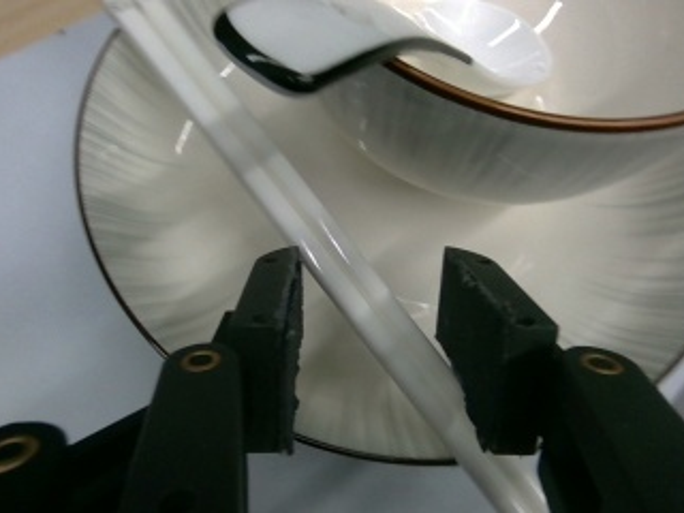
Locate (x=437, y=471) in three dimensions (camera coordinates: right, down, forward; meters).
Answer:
(0.026, 0.059, 0.126)

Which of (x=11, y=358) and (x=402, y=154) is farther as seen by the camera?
(x=11, y=358)

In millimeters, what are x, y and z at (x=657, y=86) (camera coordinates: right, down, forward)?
(81, -44, 120)

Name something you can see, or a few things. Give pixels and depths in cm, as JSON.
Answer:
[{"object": "saucer", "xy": [199, 266], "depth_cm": 13.2}, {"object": "white chopsticks", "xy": [349, 283], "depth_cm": 9.8}, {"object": "white spoon", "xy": [349, 41], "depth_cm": 6.2}]

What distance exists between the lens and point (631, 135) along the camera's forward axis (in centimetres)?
8.0

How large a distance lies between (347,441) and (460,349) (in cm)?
3.5

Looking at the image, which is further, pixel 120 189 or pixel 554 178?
pixel 120 189

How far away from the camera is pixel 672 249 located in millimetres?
129

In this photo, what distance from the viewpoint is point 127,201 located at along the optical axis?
0.124 metres

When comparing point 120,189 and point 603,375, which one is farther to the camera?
point 120,189

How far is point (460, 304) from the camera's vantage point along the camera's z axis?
3.50 inches

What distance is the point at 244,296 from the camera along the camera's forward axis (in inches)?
3.11

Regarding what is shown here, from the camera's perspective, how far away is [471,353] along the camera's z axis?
3.33 inches

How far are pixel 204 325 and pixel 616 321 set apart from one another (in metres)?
0.109

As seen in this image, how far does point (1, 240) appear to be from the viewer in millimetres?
141

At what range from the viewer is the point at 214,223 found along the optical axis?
13.9 cm

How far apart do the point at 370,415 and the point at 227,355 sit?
3.9 centimetres

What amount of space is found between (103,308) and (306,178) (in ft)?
0.241
